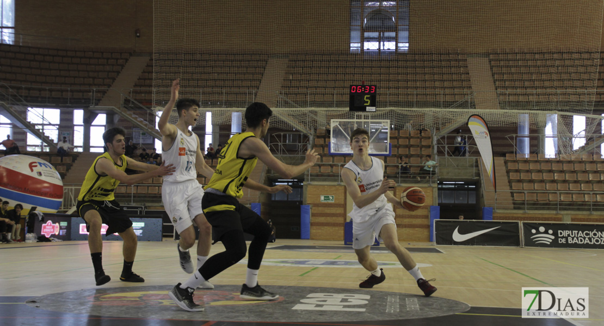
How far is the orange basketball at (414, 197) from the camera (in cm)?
554.7
